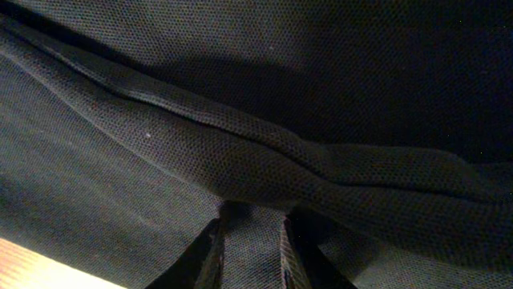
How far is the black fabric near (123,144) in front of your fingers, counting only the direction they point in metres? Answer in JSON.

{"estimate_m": 0.007}

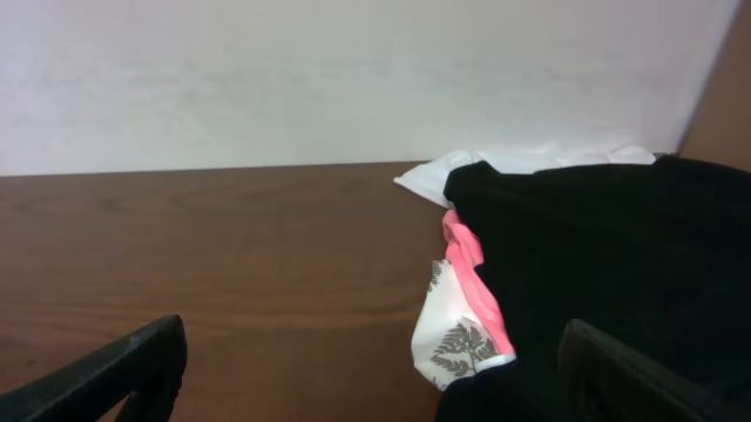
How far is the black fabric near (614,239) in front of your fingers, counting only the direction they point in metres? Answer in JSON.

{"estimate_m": 0.229}

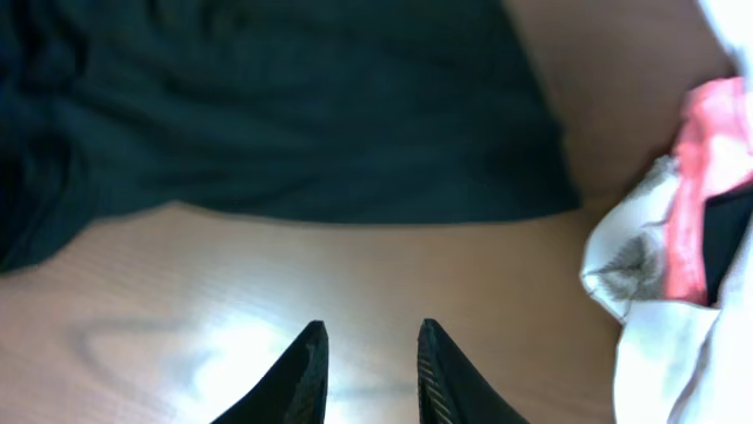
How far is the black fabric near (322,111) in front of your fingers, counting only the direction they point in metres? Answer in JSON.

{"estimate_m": 0.268}

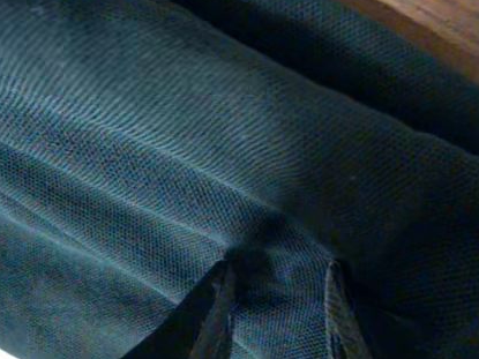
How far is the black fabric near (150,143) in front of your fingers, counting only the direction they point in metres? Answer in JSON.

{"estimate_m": 0.006}

